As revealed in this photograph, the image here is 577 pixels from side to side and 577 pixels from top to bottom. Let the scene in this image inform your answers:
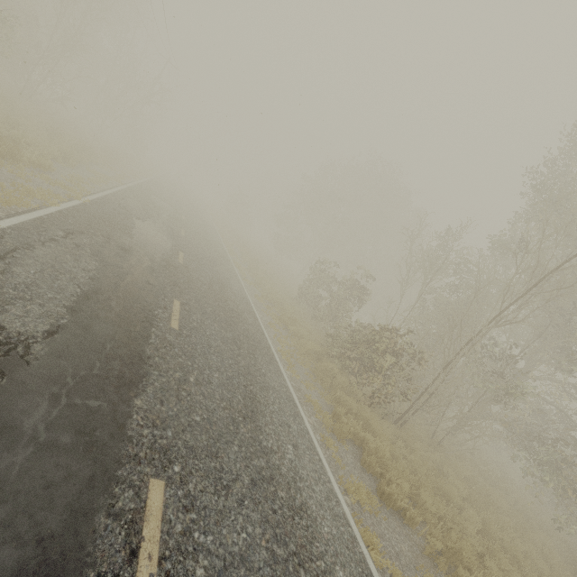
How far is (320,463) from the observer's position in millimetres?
5809

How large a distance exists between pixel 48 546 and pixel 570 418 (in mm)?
20515

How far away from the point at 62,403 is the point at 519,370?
14092mm

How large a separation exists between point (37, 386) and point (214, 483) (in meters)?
2.36

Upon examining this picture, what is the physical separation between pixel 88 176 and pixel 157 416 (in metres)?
14.4

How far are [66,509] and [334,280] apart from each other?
18793 millimetres

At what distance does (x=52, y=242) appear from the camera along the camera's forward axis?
6137 mm

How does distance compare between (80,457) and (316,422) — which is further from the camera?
(316,422)

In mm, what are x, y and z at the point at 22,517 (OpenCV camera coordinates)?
(-2094, 1796, 2268)

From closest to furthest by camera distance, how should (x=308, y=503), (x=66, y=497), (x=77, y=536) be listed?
1. (x=77, y=536)
2. (x=66, y=497)
3. (x=308, y=503)

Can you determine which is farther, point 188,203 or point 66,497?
point 188,203

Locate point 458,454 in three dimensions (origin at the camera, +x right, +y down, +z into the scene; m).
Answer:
(8.11, 7.94, 13.77)

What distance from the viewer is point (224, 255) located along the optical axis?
60.5 ft

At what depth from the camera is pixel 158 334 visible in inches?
223

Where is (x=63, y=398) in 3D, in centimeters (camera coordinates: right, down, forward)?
(-259, 126, 332)

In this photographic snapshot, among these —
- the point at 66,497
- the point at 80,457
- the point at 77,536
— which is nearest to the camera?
the point at 77,536

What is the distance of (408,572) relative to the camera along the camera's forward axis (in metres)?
5.08

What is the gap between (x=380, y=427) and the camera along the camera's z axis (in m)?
8.62

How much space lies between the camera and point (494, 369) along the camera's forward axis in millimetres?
12922

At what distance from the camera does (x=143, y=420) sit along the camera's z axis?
3.76 meters

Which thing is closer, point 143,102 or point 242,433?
point 242,433

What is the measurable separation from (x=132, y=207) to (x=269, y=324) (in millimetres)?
8193
